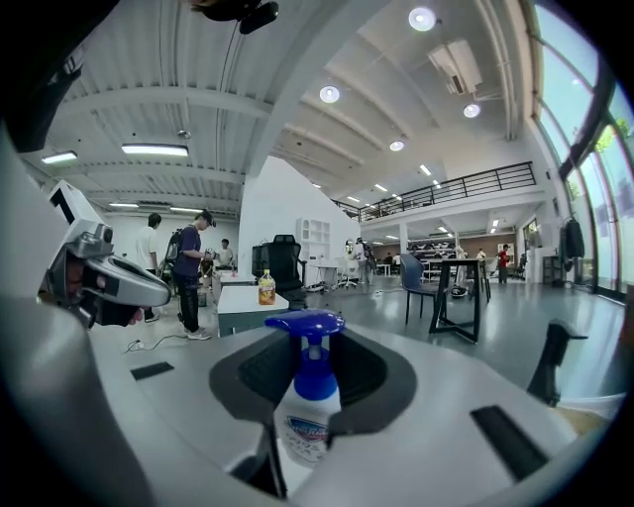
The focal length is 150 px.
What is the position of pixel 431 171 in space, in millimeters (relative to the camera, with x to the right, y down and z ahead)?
(5563, -3934, 5783)

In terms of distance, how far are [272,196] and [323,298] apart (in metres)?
2.569

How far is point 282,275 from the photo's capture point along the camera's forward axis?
7.347 feet

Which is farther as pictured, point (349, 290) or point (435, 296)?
point (349, 290)

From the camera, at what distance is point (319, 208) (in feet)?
14.519

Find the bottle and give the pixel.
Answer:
[304, 421]

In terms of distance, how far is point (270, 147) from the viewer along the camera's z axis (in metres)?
1.830

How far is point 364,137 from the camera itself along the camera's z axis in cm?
545.7

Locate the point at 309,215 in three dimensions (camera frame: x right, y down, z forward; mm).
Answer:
(-236, -1035, 4158)

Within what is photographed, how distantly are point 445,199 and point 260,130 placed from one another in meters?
6.419

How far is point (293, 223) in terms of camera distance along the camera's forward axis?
3.783 meters

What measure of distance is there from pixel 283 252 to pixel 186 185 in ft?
11.260

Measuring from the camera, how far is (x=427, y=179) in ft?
21.275

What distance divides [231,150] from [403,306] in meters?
3.859

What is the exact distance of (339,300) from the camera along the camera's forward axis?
264.5 cm

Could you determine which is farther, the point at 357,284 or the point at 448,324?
the point at 357,284

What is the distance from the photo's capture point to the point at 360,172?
7634 millimetres

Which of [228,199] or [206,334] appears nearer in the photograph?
[206,334]
